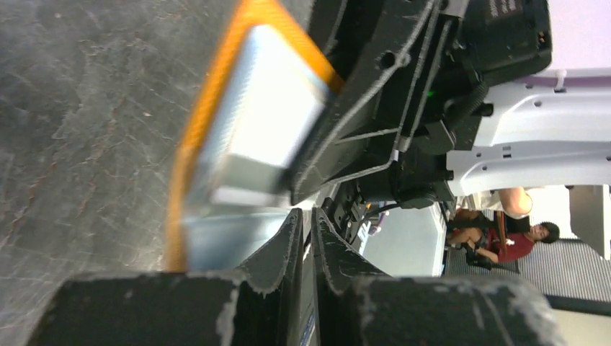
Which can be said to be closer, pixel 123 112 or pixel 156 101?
pixel 123 112

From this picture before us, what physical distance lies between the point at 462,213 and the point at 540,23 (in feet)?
11.793

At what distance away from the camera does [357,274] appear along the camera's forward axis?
0.073 m

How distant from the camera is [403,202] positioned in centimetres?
43.1

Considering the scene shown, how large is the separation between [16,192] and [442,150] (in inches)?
12.33

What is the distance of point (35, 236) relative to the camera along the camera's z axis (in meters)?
0.175

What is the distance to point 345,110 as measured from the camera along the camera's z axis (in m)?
0.147

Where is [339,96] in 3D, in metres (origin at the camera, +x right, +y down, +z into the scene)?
(0.014, -0.037, 0.149)

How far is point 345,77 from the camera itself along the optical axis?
0.168 meters

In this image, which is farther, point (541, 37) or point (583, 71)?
point (583, 71)

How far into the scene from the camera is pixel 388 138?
0.603 ft

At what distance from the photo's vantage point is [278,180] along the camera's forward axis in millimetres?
138

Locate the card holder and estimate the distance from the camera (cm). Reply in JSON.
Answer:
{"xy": [253, 116], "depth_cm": 11.6}

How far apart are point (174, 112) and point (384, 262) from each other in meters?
0.461

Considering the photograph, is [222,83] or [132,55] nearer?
[222,83]

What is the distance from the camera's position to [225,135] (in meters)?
0.107

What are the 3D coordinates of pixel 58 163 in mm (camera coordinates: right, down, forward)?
(-152, -6, 186)

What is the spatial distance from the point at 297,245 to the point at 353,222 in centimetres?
37.9
